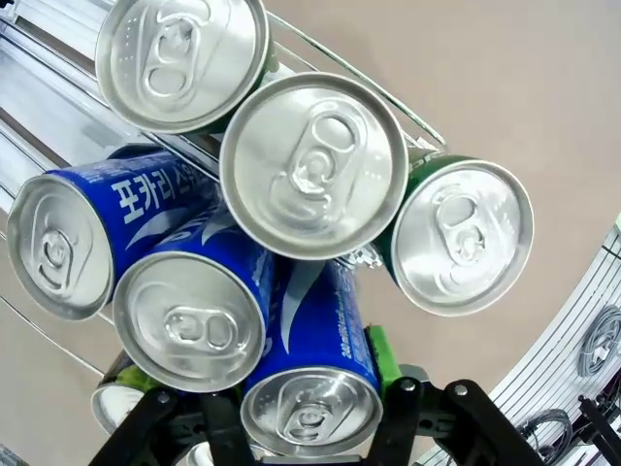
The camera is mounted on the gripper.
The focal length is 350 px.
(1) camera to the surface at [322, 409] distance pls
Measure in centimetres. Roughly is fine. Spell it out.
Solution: eleven centimetres
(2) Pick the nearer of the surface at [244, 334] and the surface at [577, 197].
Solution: the surface at [244, 334]
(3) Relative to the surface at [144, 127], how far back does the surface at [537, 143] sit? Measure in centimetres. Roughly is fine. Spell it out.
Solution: fifteen centimetres
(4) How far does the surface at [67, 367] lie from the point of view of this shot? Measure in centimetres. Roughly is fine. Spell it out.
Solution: twenty-seven centimetres
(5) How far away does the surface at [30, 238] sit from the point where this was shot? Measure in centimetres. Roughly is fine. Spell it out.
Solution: nine centimetres
